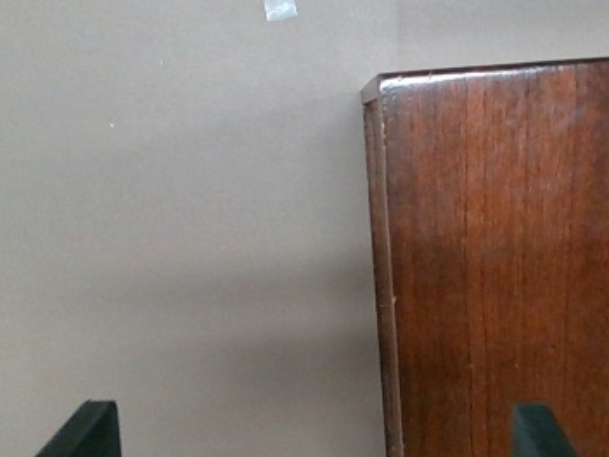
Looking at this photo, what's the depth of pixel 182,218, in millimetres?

Approximately 553 mm.

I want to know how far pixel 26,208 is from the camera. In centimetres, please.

Approximately 55.6 cm.

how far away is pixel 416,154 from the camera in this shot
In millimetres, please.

Approximately 330 mm.

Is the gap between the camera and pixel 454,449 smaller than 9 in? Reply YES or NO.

NO.

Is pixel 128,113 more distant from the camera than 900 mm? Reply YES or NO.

NO.

